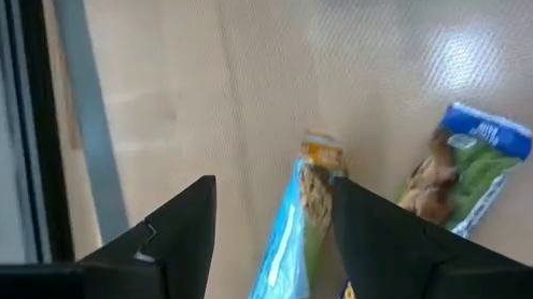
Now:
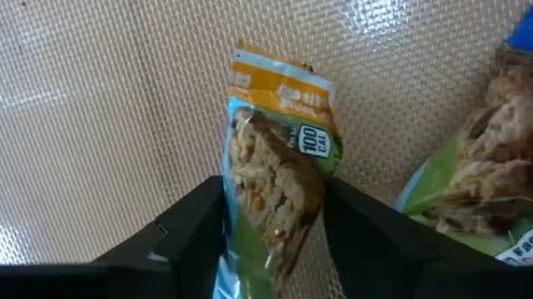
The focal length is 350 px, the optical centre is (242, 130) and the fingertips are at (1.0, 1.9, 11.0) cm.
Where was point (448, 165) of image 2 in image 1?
[401, 191]
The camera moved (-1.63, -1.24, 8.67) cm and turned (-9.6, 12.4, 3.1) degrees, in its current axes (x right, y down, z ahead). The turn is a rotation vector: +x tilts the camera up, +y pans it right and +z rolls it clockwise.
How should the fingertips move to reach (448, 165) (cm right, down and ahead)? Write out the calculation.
Match in image 1: (401, 191)
Lens distortion: small
With the camera's turn undone = (401, 191) rotated by (9.6, -12.4, -3.1) degrees = (316, 123)
Shift in x = 316 - 448 = -132 px
Pixels from centre = 316 - 242 = 74 px
Depth = (focal length * move right - pixels from centre * move ahead) / shift = (350 * (-1.63) - 74 * 8.67) / (-132) = (-570.5 - 641.58) / (-132) = -1212.08 / (-132) = 9.2 cm
Right of the camera = (x - centre x) * depth / focal length = (448 - 242) * 9.2 / 350 = 5.4 cm
Down from the camera = (y - centre y) * depth / focal length = (165 - 130) * 9.2 / 350 = 0.9 cm
From the fingertips = (right, down, depth) - fingertips = (5.4, 0.9, 9.2) - (1.0, 1.9, 11.0) = (4.4, -1.0, -1.8) cm
Would the fingertips close on that exact spot? maybe
